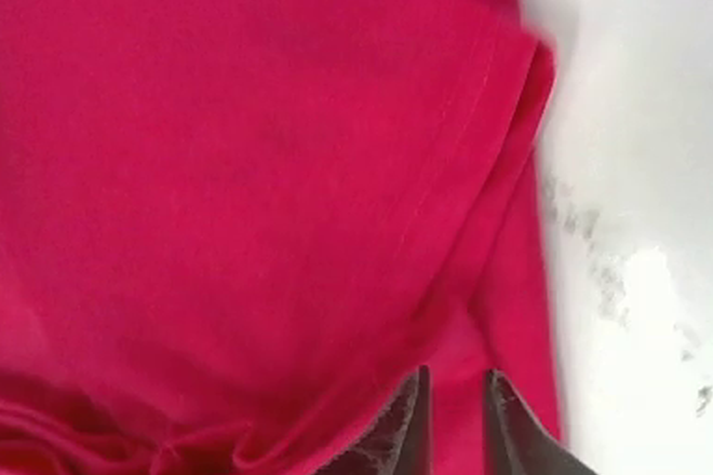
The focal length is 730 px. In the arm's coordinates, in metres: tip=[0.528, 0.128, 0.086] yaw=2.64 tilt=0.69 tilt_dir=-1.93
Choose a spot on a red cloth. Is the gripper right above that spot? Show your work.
Red cloth: pixel (209, 103)
Where the gripper would land: (480, 326)
Error right in the picture ≈ -0.076 m
Error up in the picture ≈ 0.063 m
Picture right, in the arm's axes = (cos(yaw), sin(yaw)) = (cos(2.64), sin(2.64)) = (-0.877, 0.481)
Picture up, in the arm's axes = (-sin(yaw), cos(yaw)) = (-0.481, -0.877)
Move = error right * picture right + error up * picture up = -0.076 * (-0.877, 0.481) + 0.063 * (-0.481, -0.877) = (0.036, -0.092) m
New position = tip + move = (0.528, 0.128) + (0.036, -0.092) = (0.564, 0.036) m
Distance to move = sqrt(0.036^2 + (-0.092)^2) = 0.099 m
Lined up (within 0.02 m)? 0.099 >= 0.02, so no
